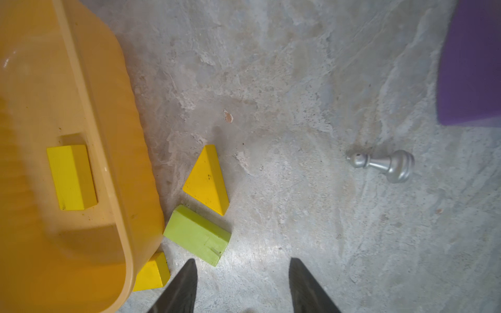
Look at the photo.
Prompt: Along the tool's pointing axis, how far past the tip is the yellow building block at (154, 276)? Report lengths in centimeters. Leave out the unit.
Response: 5.2

Prompt: What distance is the orange-yellow tub at (73, 257) from the robot's fingertips? Report lengths in centimeters. Leave out the unit.
Response: 22.4

Prompt: Which side would I find the yellow building block at (154, 276) on relative to my fingers, left or right?
Response: left

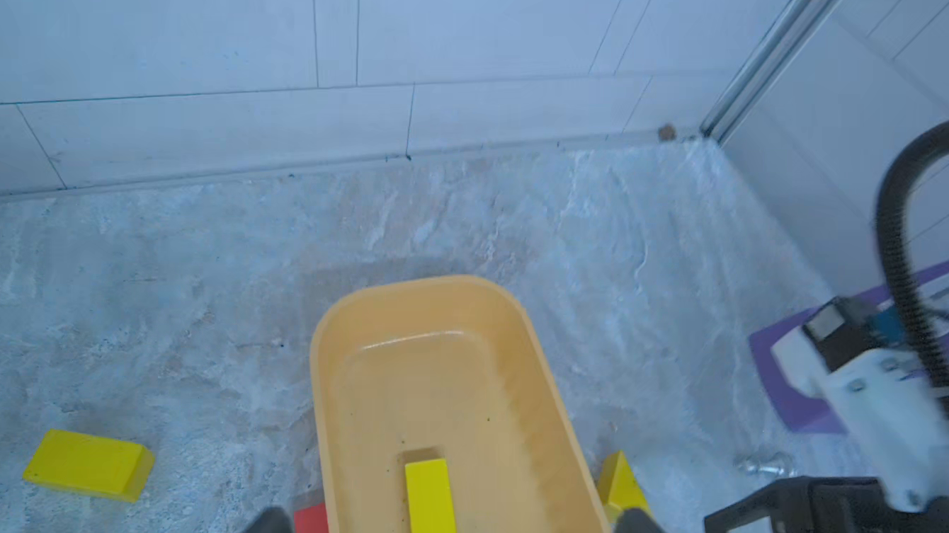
Prompt: Along the tool's pointing axis, how far past the tip is the yellow building block at (619, 492)? Report lengths in centimeters. Leave out the unit.
Response: 16.7

Prompt: Which side would I find the yellow building block at (619, 492) on relative to my fingers, left or right?
Response: right

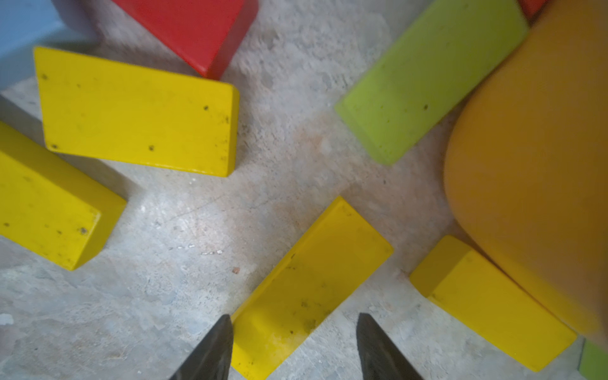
Prompt: Along the tool's pointing axis, how far past the tip is the lime-green block at (465, 34)? Report lengths in centimeters. Leave out the unit.
Response: 2.3

Prompt: Which side would I find the lime-green block at (465, 34) on relative to my fingers, left or right?
Response: right

